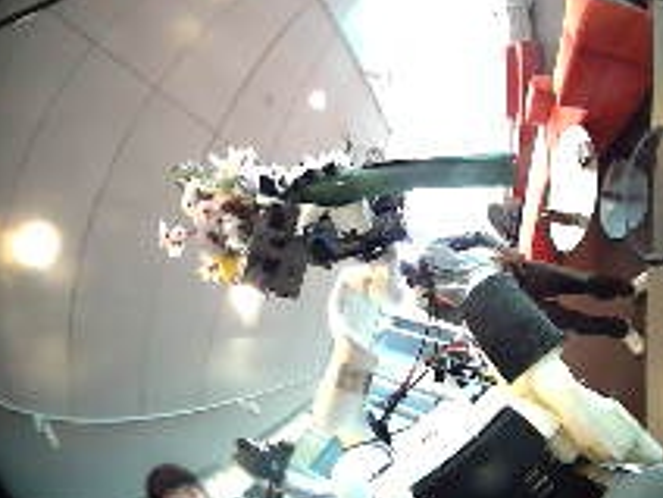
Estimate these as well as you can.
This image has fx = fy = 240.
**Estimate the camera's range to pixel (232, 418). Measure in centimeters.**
204.6

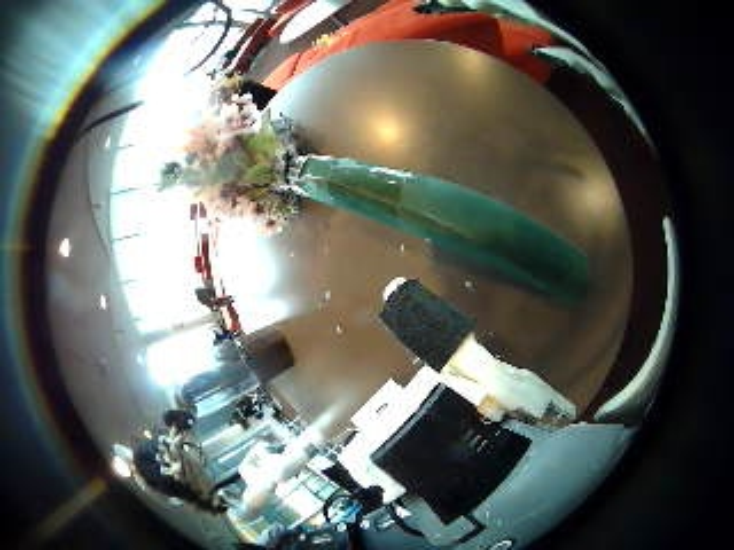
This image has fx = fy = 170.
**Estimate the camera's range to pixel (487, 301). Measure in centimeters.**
11.7

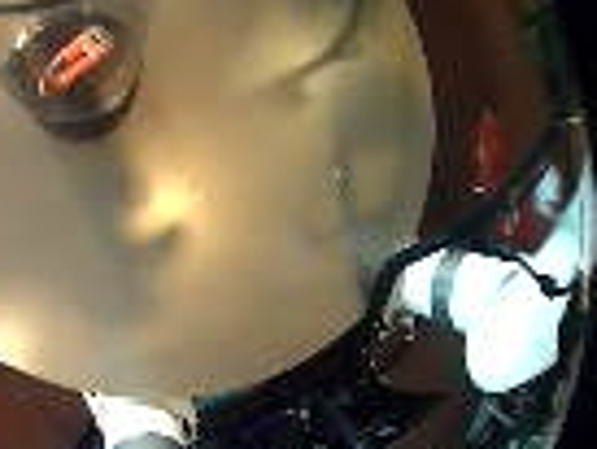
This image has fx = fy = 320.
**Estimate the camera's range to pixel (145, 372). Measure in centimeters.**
34.2

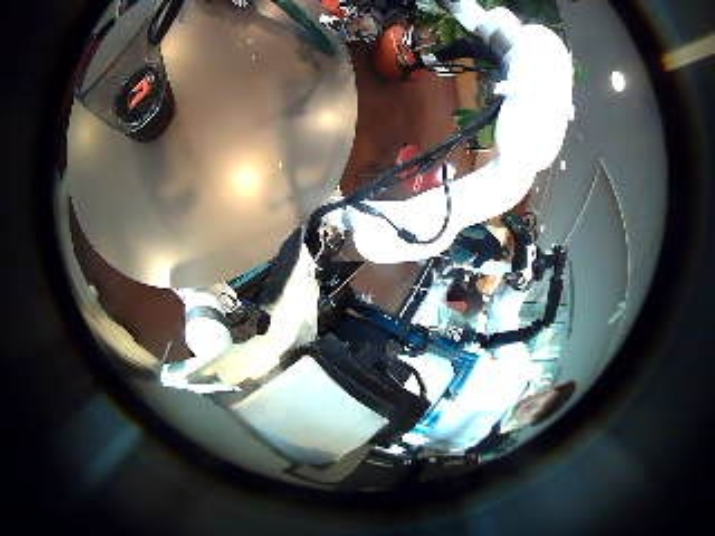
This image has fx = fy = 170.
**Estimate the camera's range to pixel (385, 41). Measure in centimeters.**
139.1

